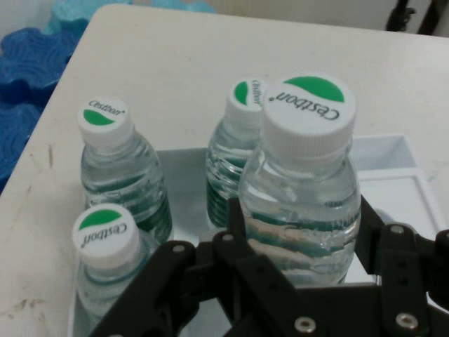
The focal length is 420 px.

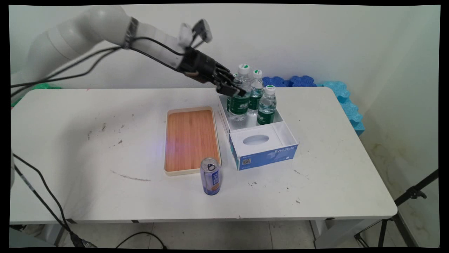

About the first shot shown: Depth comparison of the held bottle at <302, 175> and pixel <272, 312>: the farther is the held bottle at <302, 175>.
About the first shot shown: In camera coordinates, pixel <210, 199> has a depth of 37cm.
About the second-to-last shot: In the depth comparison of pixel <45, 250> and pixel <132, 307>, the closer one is pixel <132, 307>.
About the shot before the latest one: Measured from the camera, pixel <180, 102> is 55cm away.
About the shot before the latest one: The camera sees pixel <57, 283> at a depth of 40cm.
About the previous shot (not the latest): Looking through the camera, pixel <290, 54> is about 61cm away.
